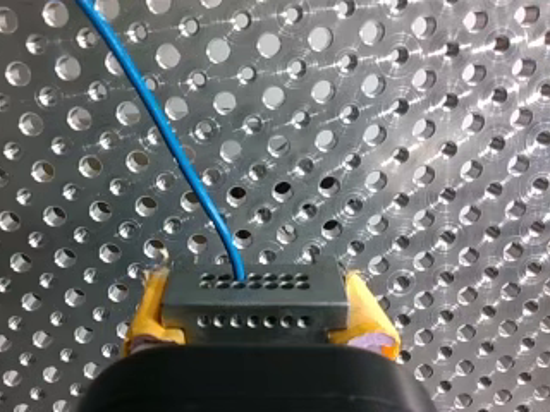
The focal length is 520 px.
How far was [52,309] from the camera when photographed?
0.236 m

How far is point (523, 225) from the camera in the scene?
238 millimetres

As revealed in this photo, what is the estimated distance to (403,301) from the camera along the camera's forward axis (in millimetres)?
246

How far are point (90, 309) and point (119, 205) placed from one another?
0.179ft

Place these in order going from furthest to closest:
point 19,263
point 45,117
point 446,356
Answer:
point 446,356 > point 19,263 > point 45,117

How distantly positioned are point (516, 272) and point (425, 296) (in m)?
0.042

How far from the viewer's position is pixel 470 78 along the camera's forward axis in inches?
8.51

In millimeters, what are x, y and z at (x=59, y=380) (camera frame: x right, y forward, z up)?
(-106, 248, -86)

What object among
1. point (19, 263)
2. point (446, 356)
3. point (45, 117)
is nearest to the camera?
point (45, 117)

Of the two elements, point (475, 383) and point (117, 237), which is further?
point (475, 383)

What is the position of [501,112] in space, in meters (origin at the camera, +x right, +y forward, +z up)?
(0.093, 0.221, 0.038)

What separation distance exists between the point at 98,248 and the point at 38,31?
0.302 ft

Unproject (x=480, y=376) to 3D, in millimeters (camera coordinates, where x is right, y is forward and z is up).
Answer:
(102, 263, -85)

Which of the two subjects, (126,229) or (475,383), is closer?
(126,229)

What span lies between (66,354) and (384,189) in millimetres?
170

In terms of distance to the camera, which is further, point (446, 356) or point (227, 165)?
point (446, 356)

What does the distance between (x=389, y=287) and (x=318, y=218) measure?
49 mm

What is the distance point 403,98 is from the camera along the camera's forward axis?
0.709 feet

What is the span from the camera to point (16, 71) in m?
0.202

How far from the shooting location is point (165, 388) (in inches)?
2.95

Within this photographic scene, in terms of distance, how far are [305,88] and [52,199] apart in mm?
117

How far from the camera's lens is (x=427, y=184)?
0.229m

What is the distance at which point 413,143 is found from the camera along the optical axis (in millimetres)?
222
